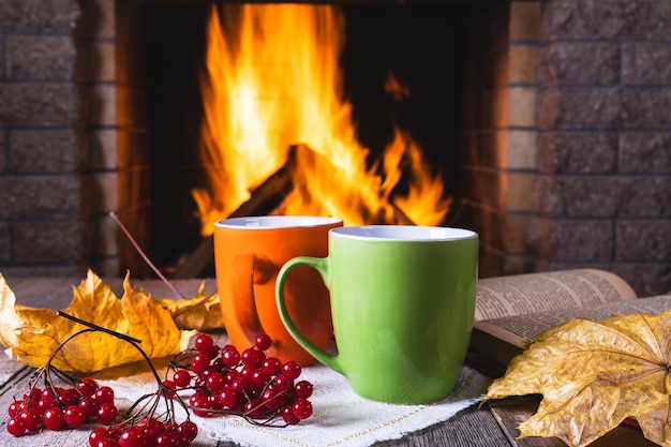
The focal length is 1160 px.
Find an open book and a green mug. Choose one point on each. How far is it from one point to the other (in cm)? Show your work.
Open book: pixel (547, 308), depth ≈ 90.4 cm
Green mug: pixel (396, 309), depth ≈ 70.3 cm
Gap in the image plane ≈ 12.9 cm
Depth gap = 90.4 - 70.3 = 20.1 cm
Distance = √(gap in the image plane² + depth gap²) = √(12.9² + 20.1²) = 23.9 cm
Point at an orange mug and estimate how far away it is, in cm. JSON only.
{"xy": [258, 278], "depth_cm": 76.1}
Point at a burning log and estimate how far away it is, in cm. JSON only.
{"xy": [263, 207], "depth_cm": 156.1}
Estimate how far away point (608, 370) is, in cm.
69.4
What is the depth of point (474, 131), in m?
1.67
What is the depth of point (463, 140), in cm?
173.6
